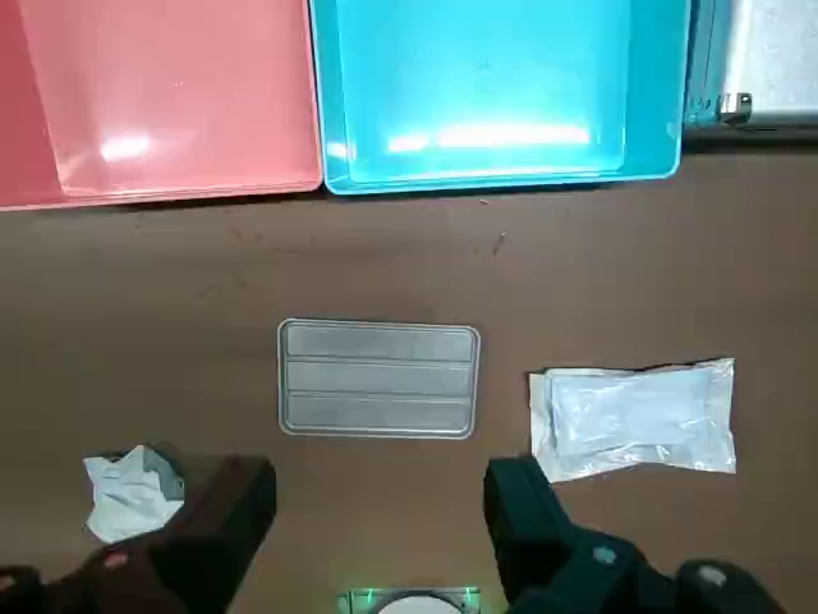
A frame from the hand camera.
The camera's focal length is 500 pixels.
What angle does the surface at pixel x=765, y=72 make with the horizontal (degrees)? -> Around 3 degrees.
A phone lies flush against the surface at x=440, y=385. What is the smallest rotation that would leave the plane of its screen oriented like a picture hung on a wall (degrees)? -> Around 89 degrees.
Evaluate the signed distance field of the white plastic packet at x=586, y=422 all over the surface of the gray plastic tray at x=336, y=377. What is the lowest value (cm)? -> Around 6.3 centimetres.
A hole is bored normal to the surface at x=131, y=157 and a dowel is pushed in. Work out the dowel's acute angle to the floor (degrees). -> Around 90 degrees.
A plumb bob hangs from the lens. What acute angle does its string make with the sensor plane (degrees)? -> Around 77 degrees.
